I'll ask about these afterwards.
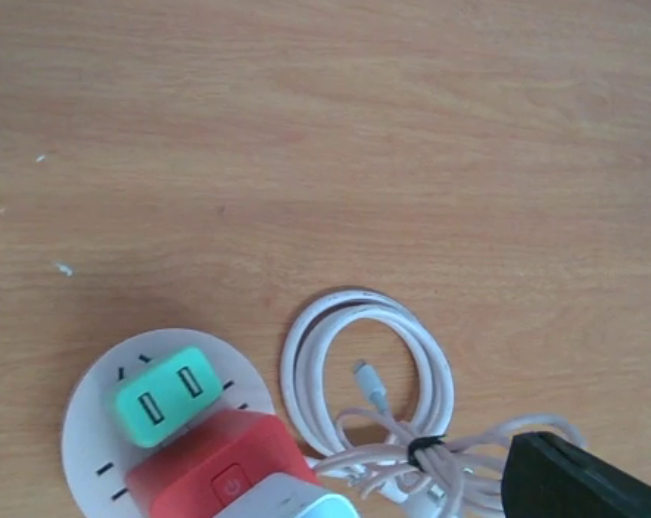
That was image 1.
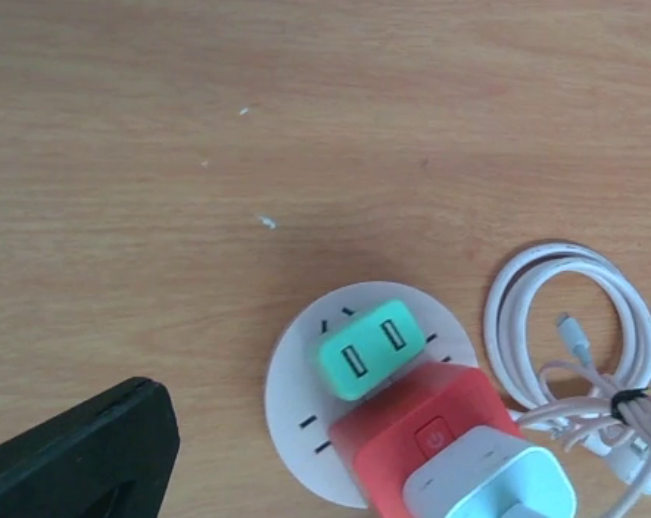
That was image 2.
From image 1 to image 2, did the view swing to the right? no
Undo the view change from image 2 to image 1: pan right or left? left
